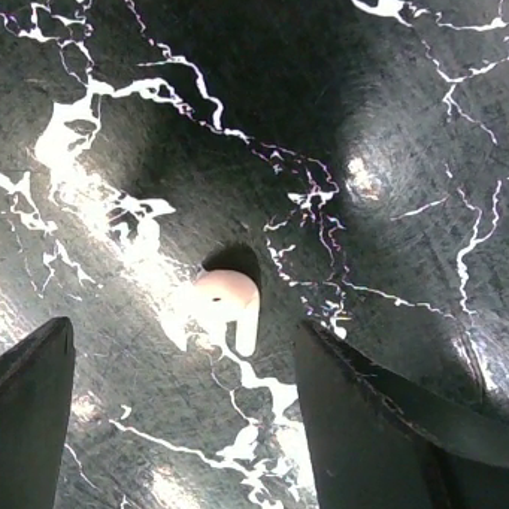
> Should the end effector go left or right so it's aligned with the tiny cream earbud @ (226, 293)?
right
